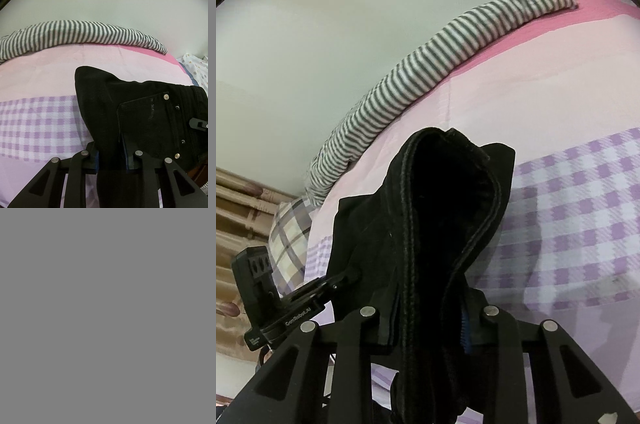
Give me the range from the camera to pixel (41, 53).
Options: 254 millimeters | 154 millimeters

254 millimeters

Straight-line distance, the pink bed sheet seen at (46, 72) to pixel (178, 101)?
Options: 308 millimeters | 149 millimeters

308 millimeters

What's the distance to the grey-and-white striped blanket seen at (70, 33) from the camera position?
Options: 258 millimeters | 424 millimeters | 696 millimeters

258 millimeters

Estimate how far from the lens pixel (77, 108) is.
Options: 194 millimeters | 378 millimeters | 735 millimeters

194 millimeters

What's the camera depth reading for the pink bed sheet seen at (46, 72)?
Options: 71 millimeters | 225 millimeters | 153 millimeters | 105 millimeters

225 millimeters

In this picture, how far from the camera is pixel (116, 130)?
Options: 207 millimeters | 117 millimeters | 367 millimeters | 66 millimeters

117 millimeters

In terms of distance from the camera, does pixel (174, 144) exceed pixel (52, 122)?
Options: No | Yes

No

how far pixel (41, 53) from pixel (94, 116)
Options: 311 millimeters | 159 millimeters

311 millimeters

